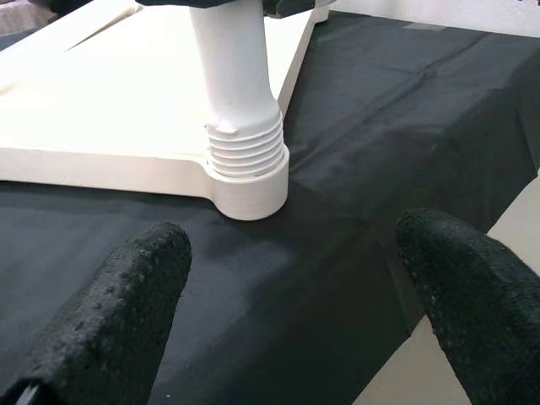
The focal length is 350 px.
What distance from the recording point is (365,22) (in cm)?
57.4

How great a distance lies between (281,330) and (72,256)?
0.481ft

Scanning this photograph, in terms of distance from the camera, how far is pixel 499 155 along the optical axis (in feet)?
1.128

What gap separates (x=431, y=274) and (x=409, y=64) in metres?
0.407

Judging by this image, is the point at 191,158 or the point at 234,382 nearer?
the point at 234,382

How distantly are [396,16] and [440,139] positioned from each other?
40.3 cm

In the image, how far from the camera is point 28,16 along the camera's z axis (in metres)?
0.968

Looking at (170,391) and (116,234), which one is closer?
(170,391)

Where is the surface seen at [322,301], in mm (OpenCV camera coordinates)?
(29, 58, 199)

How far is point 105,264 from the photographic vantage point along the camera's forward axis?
7.2 centimetres

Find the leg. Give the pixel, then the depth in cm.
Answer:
(245, 148), 20.4 cm

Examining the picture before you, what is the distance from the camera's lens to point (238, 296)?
0.197 m

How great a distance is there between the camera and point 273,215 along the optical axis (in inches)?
9.57

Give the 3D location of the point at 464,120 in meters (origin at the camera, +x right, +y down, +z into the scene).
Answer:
(0.178, -0.077, 0.317)

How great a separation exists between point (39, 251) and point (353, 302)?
0.211 metres

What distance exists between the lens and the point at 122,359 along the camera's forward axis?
0.062 metres

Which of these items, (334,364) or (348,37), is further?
(348,37)

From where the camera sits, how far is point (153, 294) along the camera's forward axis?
0.074 meters
